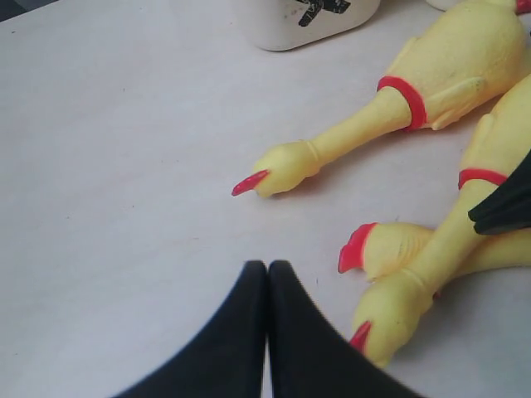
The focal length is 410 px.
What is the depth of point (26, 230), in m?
0.40
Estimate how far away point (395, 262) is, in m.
0.29
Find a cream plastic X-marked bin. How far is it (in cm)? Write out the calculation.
Pixel: (279, 25)
Edge pixels: (240, 25), (359, 25)
Apparent size = 359 − 240 = 119 px
Actual size ≈ 12.9 cm
Distance from the camera = focal length × actual size / apparent size = 410 × 12.9 / 119 = 44.4 cm
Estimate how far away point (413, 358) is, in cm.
29.0
